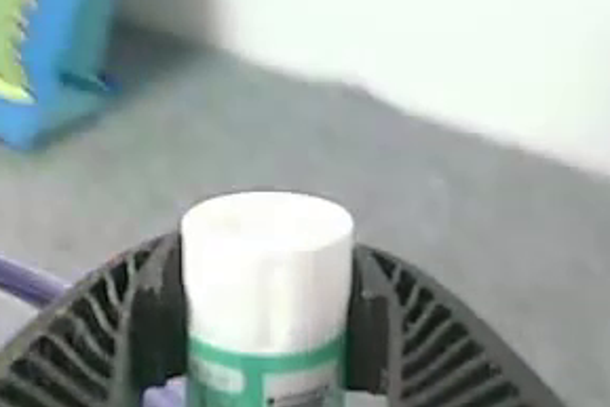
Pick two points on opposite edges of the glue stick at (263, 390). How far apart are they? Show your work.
Real size ~ 1.9 cm
Endpoints: (188, 390), (342, 390)
Size in pixels = 342 - 188 = 154 px
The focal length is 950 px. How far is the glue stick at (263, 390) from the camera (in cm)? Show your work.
Distance from the camera = focal length * real size / size in pixels = 950 * 1.9 / 154 = 11.7 cm
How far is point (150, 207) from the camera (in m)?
0.514
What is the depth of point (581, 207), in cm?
50.3
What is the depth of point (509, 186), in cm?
51.9
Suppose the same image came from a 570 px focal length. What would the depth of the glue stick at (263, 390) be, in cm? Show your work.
Distance from the camera = focal length * real size / size in pixels = 570 * 1.9 / 154 = 7.0 cm
